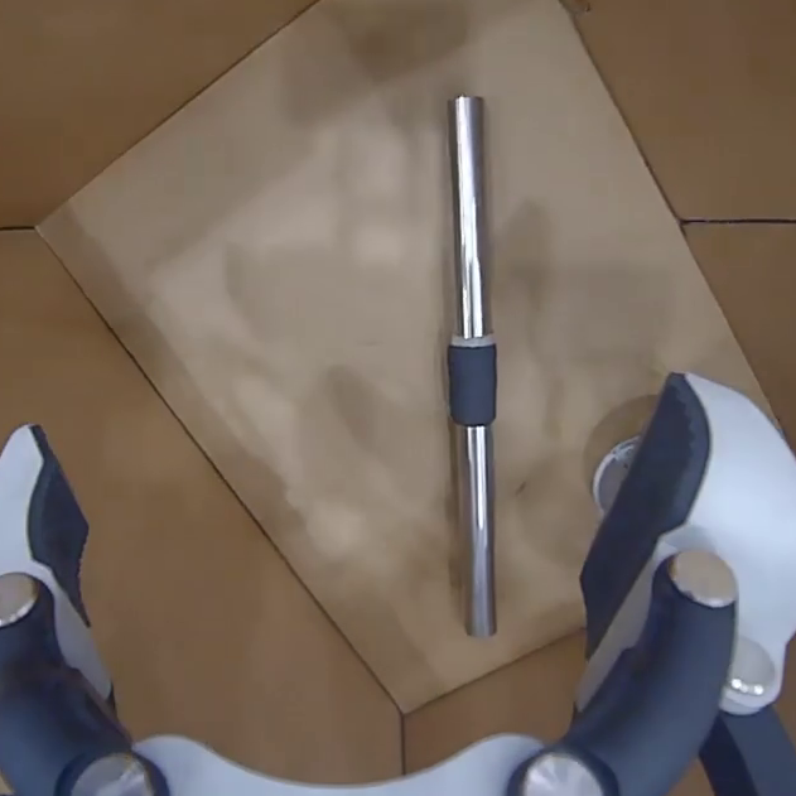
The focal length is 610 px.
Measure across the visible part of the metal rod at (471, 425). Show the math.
Real size: about 23.2 cm
Endpoints: (471, 96), (471, 636)
Size in pixels = 636 - 96 = 540 px
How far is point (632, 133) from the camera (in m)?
0.23
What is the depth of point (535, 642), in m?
0.29
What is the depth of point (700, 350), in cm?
25.7
